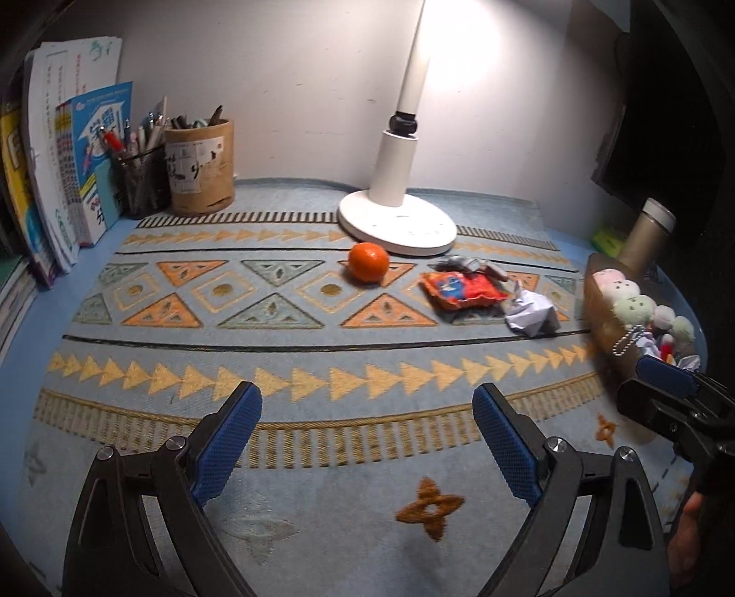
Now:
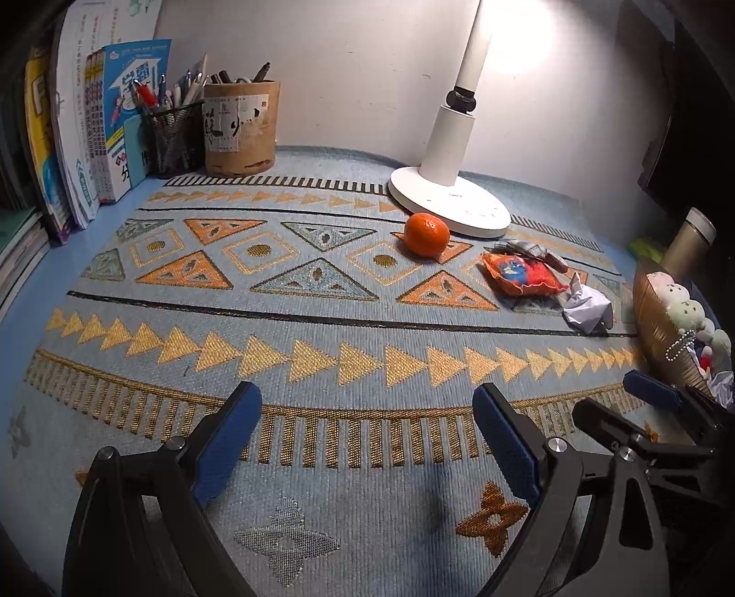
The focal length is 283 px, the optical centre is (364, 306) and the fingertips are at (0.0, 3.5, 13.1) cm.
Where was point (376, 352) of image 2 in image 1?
[322, 373]
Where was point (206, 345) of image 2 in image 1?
[185, 377]
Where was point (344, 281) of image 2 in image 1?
[295, 313]
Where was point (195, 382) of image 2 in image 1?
[180, 407]
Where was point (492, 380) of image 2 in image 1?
[427, 390]
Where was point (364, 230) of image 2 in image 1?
[313, 262]
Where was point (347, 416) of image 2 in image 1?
[299, 427]
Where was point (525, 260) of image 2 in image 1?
[464, 274]
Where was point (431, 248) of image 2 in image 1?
[372, 275]
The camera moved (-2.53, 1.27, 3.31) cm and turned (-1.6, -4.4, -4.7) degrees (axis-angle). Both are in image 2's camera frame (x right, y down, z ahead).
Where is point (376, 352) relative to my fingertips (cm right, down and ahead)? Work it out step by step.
In image 1: (322, 373)
Lens distortion: small
Without the rotation = (322, 373) rotated by (1.6, 4.4, 4.7) degrees = (339, 361)
Disparity in x = 339 - 376 = -37 px
Pixels from centre = 339 - 364 = -25 px
Depth = (focal length × move right - pixels from centre × move ahead) / disparity = (283 × (-2.53) - (-25) × 3.31) / (-37) = (-715.99 - (-82.75)) / (-37) = -633.24 / (-37) = 17.1 cm
Right of the camera = (x - centre x) × depth / focal length = (376 - 364) × 17.1 / 283 = 0.7 cm
Down from the camera = (y - centre y) × depth / focal length = (352 - 306) × 17.1 / 283 = 2.8 cm
Offset = (right, down, depth) - fingertips = (0.7, 2.8, 17.1) - (0.0, 3.5, 13.1) = (0.7, -0.7, 4.0) cm
Between the fingers? no
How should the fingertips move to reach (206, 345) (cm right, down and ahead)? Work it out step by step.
In image 1: (185, 377)
Lens distortion: too large to triangulate
Depth ≈ 14.5 cm
Right of the camera ≈ -9.2 cm
Down from the camera ≈ 2.3 cm
Offset = (right, down, depth) - fingertips = (-9.2, 2.3, 14.5) - (0.0, 3.5, 13.1) = (-9.2, -1.2, 1.4) cm
Between the fingers? no
